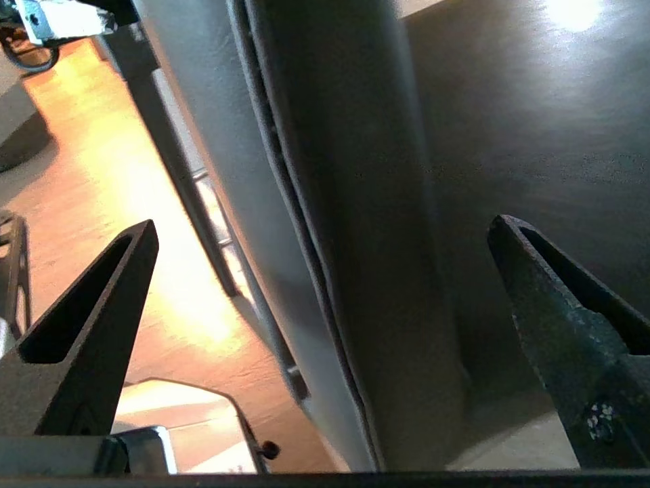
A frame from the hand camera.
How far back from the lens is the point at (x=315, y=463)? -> ~0.701 m
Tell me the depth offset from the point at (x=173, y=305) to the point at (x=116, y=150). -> ~0.608 m
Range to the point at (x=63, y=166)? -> ~1.594 m
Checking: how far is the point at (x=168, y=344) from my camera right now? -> ~0.912 m
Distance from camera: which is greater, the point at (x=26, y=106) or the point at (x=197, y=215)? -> the point at (x=26, y=106)
